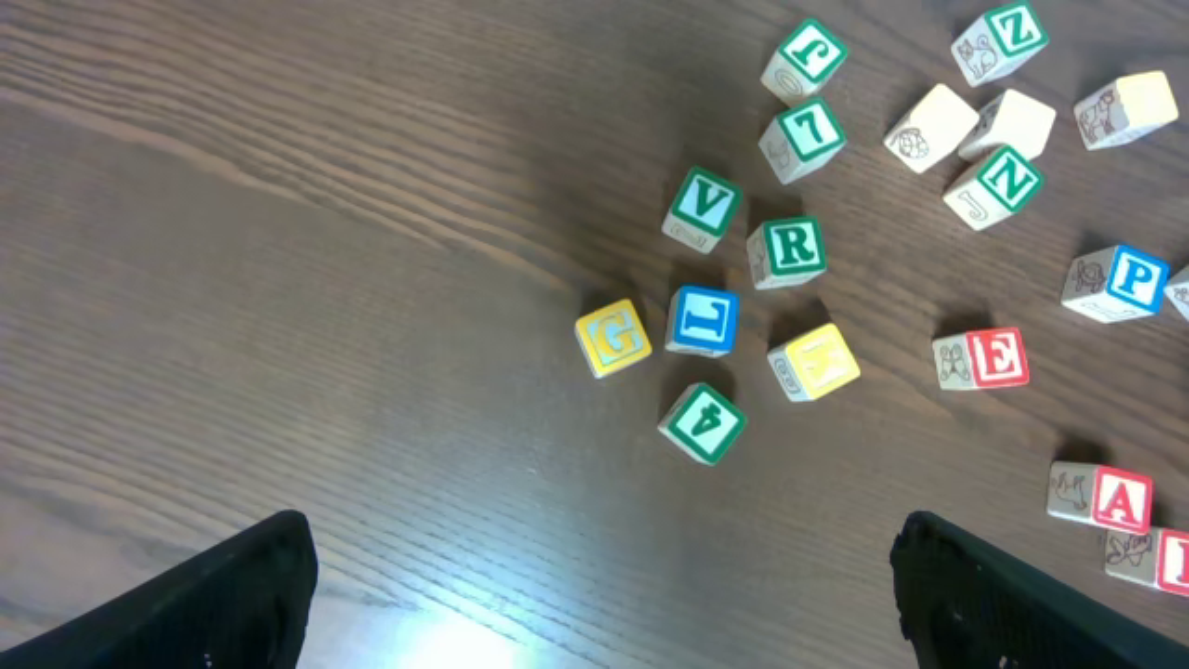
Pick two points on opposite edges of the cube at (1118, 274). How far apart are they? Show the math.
True span ≈ 4.3 cm
Endpoints: (1105, 321), (1126, 246)
Span in the image = sqrt((1126 - 1105)^2 + (321 - 246)^2) = 78 px
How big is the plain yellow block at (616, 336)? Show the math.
True span ≈ 3.1 cm
Endpoints: (584, 351), (642, 325)
Span in the image = sqrt((642 - 584)^2 + (351 - 325)^2) = 64 px
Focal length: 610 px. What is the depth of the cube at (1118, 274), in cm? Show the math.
Depth = focal length * true span / span in the image = 610 * 4.3 / 78 = 33.6 cm
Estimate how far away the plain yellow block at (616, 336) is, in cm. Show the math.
Depth = focal length * true span / span in the image = 610 * 3.1 / 64 = 29.5 cm
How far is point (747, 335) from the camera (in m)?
0.333
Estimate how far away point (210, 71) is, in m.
0.342
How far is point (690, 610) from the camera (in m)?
0.311
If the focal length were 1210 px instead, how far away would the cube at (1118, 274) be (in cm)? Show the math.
Depth = focal length * true span / span in the image = 1210 * 4.3 / 78 = 66.7 cm
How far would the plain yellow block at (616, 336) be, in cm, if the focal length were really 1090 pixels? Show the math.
Depth = focal length * true span / span in the image = 1090 * 3.1 / 64 = 52.8 cm
